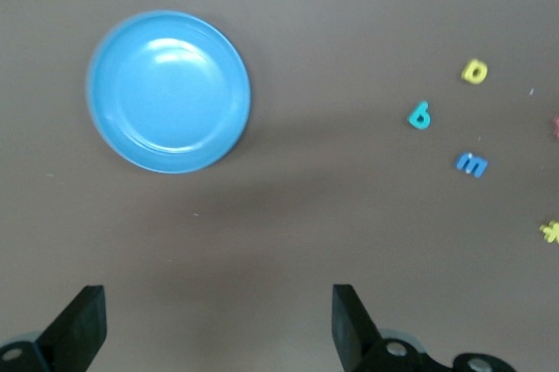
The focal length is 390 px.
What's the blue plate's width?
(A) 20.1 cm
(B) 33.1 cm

(A)

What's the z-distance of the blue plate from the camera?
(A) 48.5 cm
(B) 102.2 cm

(A)

